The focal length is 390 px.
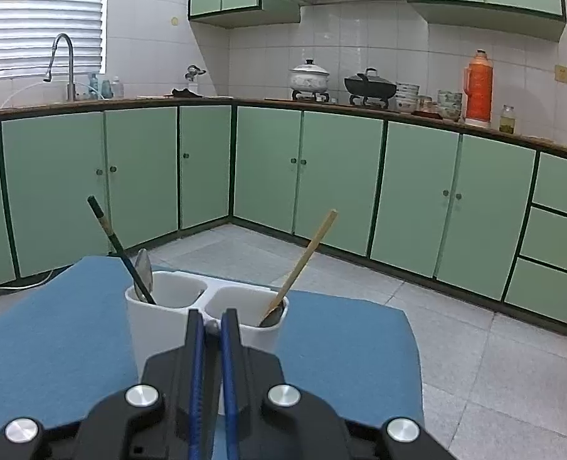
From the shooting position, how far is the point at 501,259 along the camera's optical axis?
1524 millimetres

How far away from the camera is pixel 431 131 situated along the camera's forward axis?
1586mm

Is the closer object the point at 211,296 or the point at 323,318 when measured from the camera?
the point at 211,296

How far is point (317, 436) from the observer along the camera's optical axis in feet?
0.225

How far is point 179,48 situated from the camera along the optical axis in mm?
2333

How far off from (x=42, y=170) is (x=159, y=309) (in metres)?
1.354

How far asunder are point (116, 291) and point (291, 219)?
1641 millimetres

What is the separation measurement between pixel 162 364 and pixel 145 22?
2515 mm

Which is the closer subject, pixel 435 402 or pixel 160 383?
pixel 160 383

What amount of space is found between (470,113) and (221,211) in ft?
5.024

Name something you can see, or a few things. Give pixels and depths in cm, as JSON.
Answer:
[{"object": "wooden spoon", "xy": [300, 267], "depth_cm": 34.4}, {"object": "metal spoon", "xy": [144, 267], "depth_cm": 36.3}]

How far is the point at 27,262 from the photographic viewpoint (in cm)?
137.2

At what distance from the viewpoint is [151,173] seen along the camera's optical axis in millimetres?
1802

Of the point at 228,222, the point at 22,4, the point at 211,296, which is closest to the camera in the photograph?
the point at 211,296

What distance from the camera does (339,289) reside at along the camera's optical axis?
171.4cm

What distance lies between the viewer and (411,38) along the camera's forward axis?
1975 millimetres

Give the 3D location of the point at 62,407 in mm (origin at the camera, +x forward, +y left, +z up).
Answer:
(324, 223, -189)

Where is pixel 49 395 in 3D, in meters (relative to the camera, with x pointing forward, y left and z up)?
(0.333, 0.245, -0.183)
